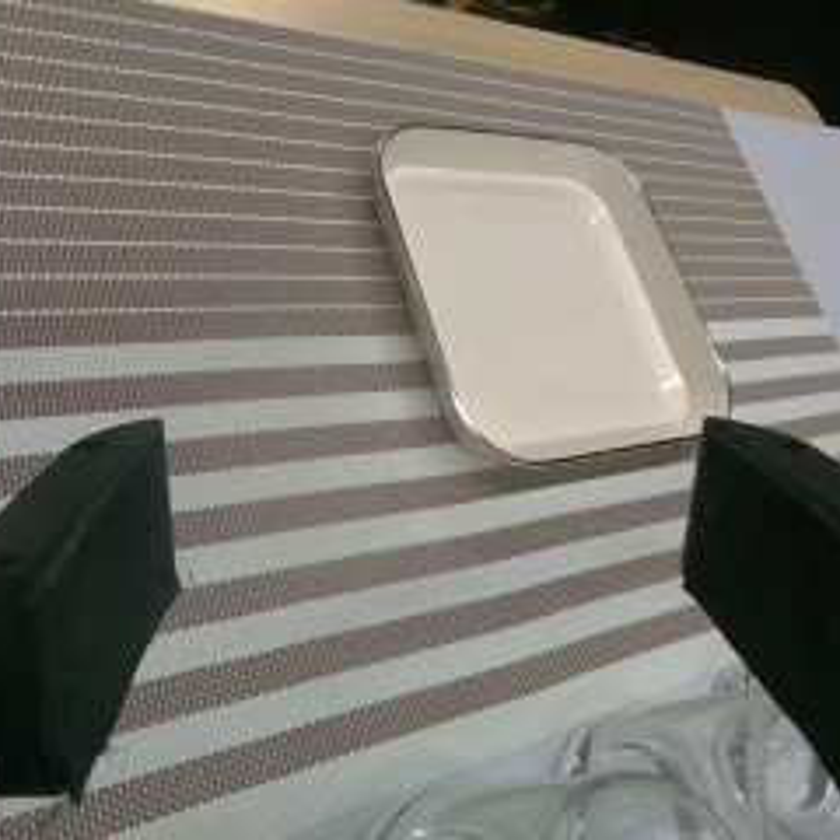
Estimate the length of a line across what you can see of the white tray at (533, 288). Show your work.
Physical size ≈ 14.9 cm
Opposite edges: (501, 135), (601, 452)
Size in the image = sqrt((601 - 501)^2 + (452 - 135)^2) = 332 px
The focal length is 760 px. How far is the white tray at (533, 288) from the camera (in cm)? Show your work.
Depth = focal length * physical size / size in the image = 760 * 14.9 / 332 = 34.1 cm
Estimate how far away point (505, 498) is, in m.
0.283
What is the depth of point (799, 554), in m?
0.079
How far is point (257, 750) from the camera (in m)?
0.210
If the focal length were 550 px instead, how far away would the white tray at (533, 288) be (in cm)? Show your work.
Depth = focal length * physical size / size in the image = 550 * 14.9 / 332 = 24.7 cm
